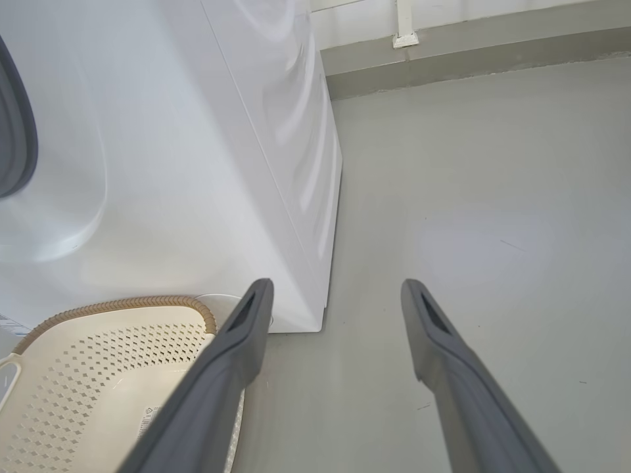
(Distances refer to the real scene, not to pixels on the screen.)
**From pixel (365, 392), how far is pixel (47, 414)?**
39.8 cm

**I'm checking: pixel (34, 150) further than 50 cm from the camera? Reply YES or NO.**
NO

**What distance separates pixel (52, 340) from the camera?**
42.0 cm

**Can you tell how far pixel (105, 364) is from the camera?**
46.3 cm

